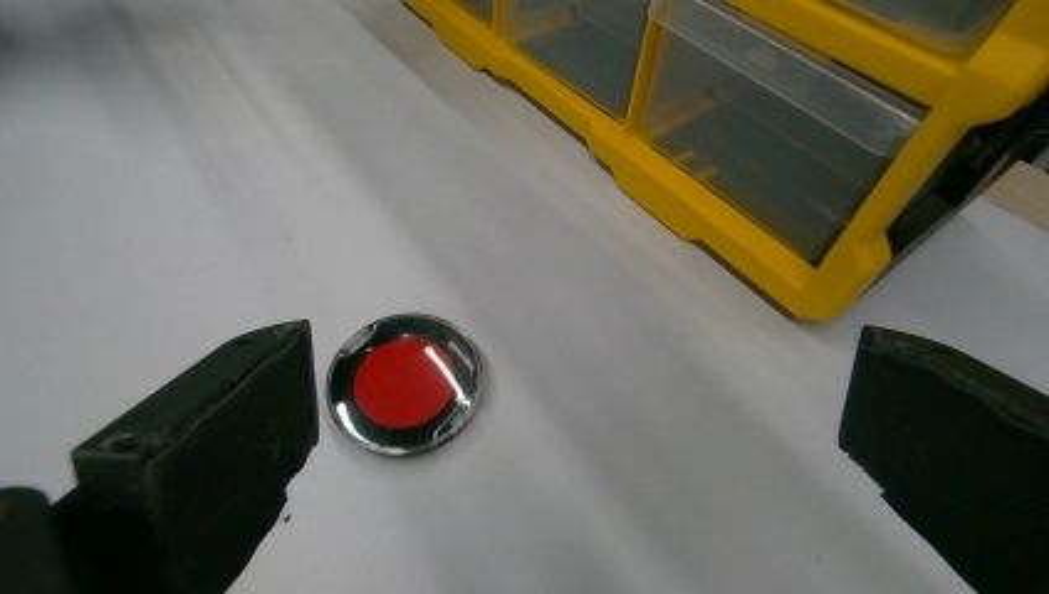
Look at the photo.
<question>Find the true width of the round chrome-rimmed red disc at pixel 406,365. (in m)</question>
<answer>~0.059 m.</answer>
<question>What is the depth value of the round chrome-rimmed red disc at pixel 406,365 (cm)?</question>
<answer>~21.9 cm.</answer>
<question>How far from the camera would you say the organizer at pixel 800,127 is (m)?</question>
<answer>~0.211 m.</answer>
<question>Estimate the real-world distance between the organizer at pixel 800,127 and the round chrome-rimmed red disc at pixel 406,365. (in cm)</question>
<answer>~18.3 cm.</answer>
